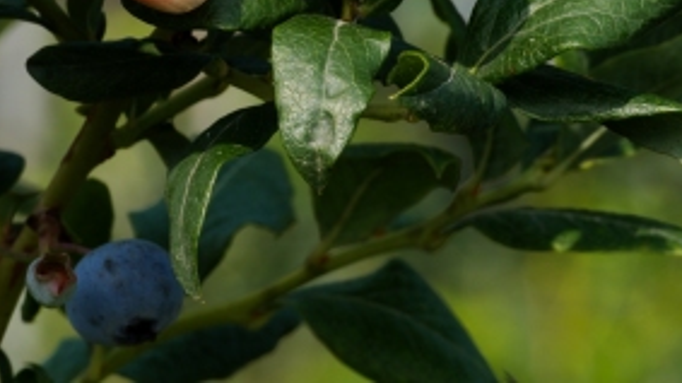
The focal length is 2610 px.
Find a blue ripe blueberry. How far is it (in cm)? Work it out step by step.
Location: (124, 295)
Edges: (73, 326), (169, 266)
Size in the image = √((169 − 73)² + (326 − 266)²) = 113 px
True size ≈ 1.5 cm
Depth = focal length × true size ÷ size in the image = 2610 × 1.5 ÷ 113 = 34.6 cm
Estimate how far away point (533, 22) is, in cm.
32.5
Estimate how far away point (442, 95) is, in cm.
30.4
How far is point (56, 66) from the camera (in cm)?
33.1
